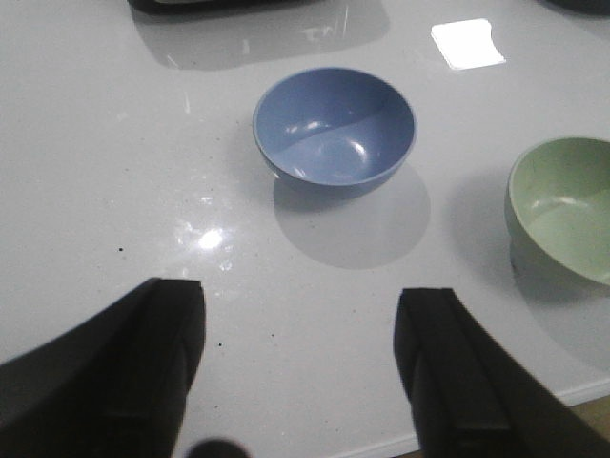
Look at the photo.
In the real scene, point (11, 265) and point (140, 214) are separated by 102 mm, point to point.
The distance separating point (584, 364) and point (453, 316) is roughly 296 mm.
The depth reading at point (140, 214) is 395 mm.
